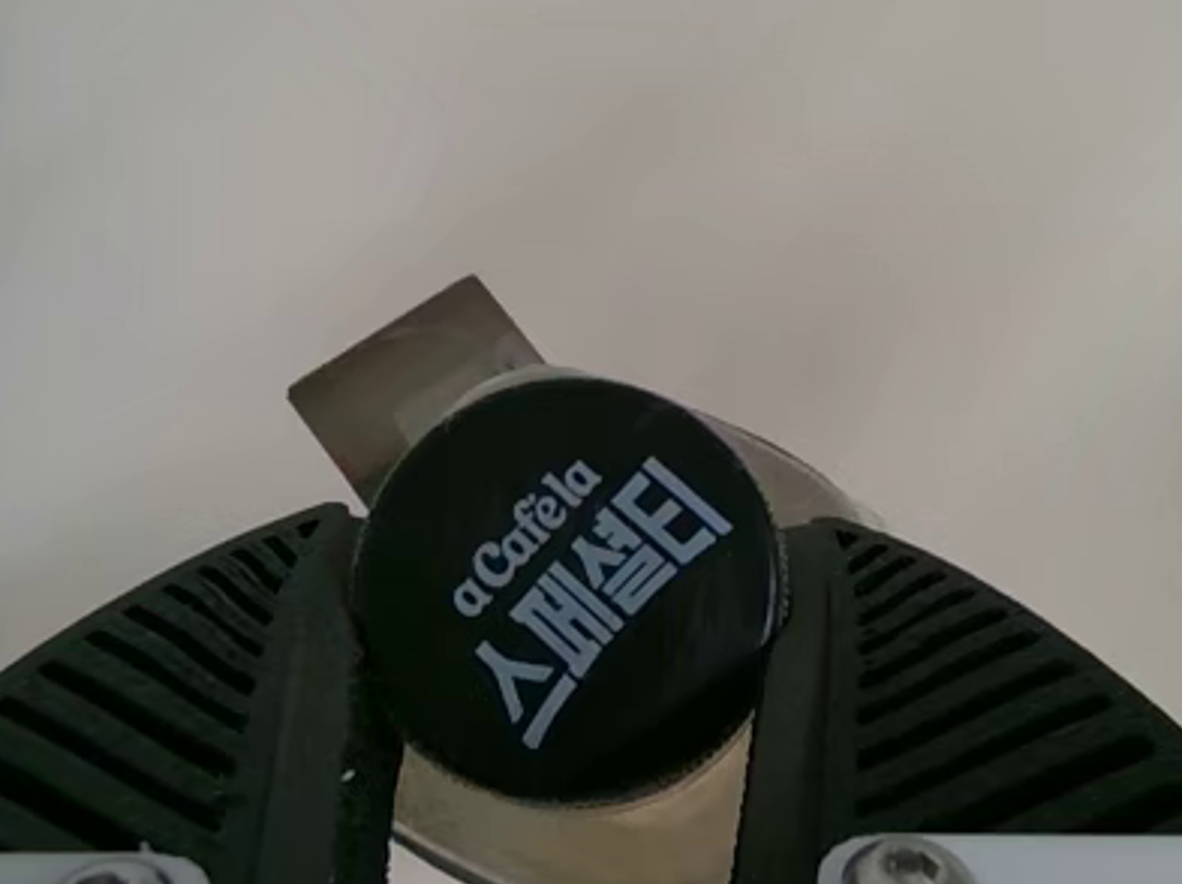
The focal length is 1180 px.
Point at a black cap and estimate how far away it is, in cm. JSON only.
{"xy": [569, 596], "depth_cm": 10.4}
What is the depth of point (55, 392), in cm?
31.8
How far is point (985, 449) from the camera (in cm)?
31.8
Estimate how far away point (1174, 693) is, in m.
0.29
